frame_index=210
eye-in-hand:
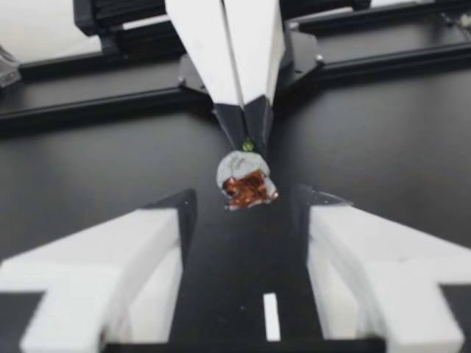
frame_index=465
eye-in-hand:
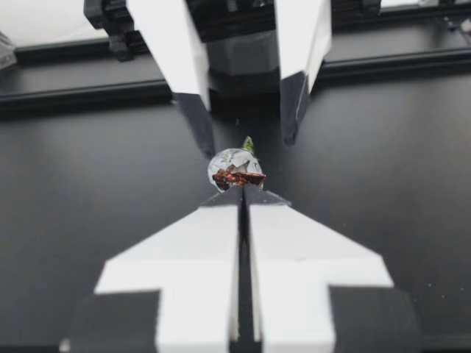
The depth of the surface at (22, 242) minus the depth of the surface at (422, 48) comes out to -21 cm.
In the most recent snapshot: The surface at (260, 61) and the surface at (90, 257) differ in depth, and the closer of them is the surface at (90, 257).
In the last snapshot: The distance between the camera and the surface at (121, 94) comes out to 64 cm.
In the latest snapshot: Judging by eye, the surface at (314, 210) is 44 cm from the camera.
